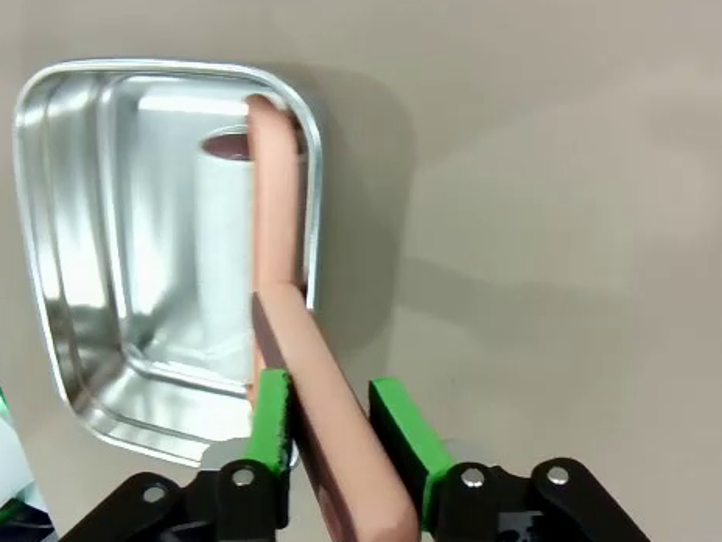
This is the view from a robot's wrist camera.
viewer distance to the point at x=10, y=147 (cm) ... 26.1
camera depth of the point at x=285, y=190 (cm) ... 18.8
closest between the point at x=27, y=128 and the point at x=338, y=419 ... point at x=338, y=419
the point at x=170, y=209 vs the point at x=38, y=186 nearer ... point at x=38, y=186
